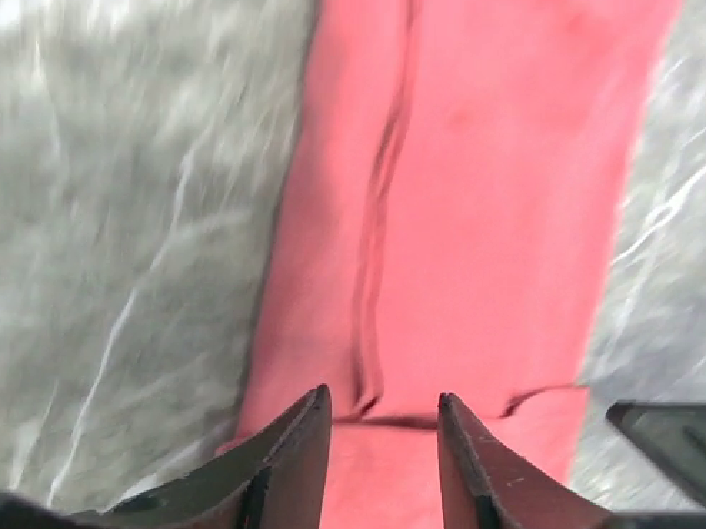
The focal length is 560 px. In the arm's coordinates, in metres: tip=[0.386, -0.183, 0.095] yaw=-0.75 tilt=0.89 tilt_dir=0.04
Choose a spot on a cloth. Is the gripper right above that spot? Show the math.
Cloth: at (383, 405)
Going straight down, the gripper lands at: (254, 339)
Error right in the image ≈ 0.053 m
Error up in the image ≈ -0.038 m
Image right, in the arm's axes = (cos(yaw), sin(yaw)) = (cos(-0.75), sin(-0.75)) = (0.732, -0.682)
Image up, in the arm's axes = (-sin(yaw), cos(yaw)) = (0.682, 0.732)
Move = error right × image right + error up × image up = 0.053 × (0.732, -0.682) + (-0.038) × (0.682, 0.732) = (0.013, -0.064) m
New position = tip + move = (0.386, -0.183) + (0.013, -0.064) = (0.399, -0.247) m
Distance to move = √(0.013² + (-0.064)²) = 0.065 m
Lined up (within 0.02 m)? 0.065 ≥ 0.02, so no
